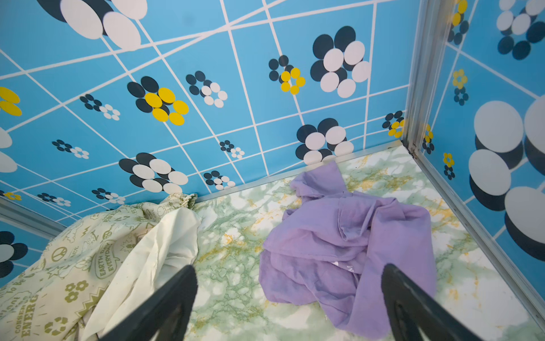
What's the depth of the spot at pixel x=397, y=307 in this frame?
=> Its depth is about 7.7 cm.
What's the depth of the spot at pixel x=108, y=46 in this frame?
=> Its depth is about 35.1 cm.
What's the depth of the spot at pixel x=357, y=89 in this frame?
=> Its depth is about 44.0 cm.
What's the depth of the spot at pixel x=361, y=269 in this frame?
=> Its depth is about 31.7 cm.
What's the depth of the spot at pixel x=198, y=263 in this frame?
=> Its depth is about 45.2 cm.
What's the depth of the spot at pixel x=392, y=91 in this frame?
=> Its depth is about 44.9 cm.
